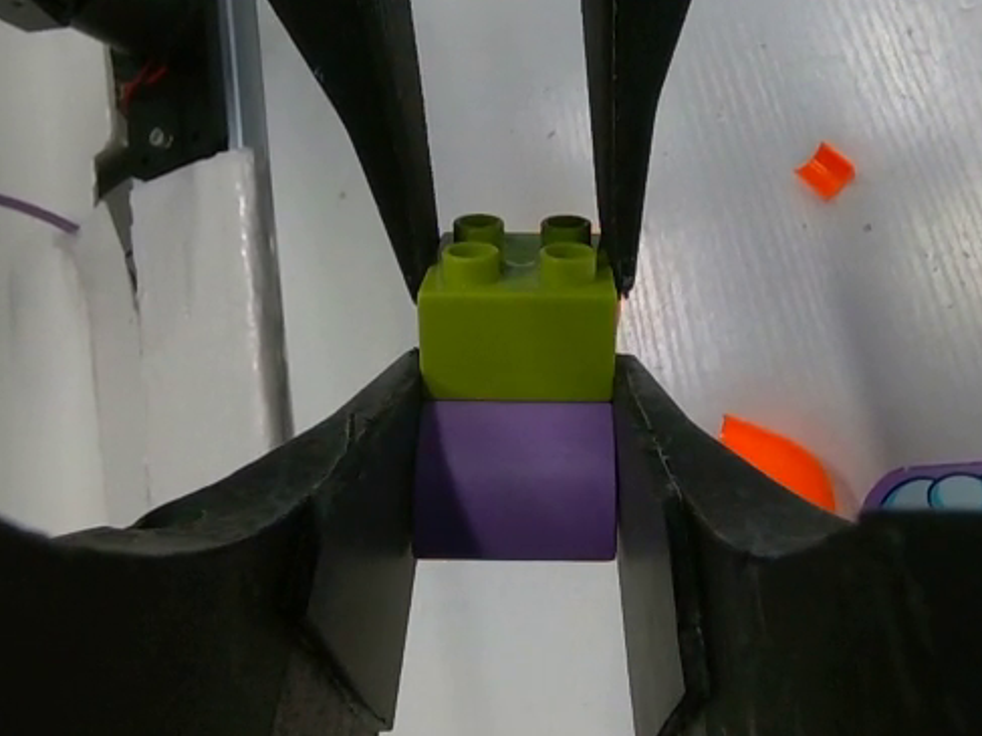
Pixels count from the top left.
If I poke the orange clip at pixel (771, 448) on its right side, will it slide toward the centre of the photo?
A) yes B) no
A) yes
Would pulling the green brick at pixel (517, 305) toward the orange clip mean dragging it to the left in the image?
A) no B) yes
A) no
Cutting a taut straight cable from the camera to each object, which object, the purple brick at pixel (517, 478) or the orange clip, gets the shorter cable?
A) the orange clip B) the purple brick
B) the purple brick
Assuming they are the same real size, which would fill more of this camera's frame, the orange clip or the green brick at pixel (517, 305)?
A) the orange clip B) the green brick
B) the green brick
